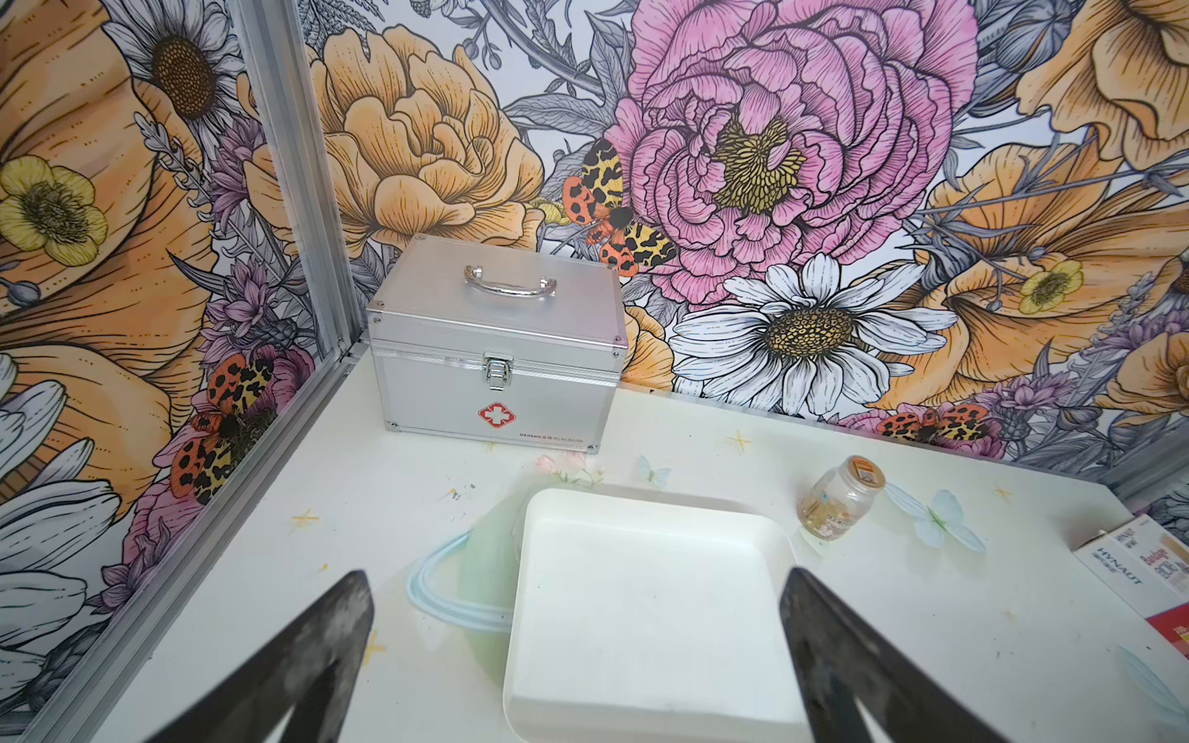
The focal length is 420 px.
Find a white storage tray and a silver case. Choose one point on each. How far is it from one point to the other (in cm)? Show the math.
White storage tray: at (650, 651), depth ≈ 36.8 cm
Silver case: at (452, 334), depth ≈ 40.4 cm
Offset across the image ≈ 32.4 cm
Depth offset = 40.4 - 36.8 = 3.6 cm
Straight-line distance = √(offset across the image² + depth offset²) = √(32.4² + 3.6²) = 32.6 cm
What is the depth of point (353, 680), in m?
0.087
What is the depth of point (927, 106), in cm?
39.5
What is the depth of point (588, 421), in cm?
47.2
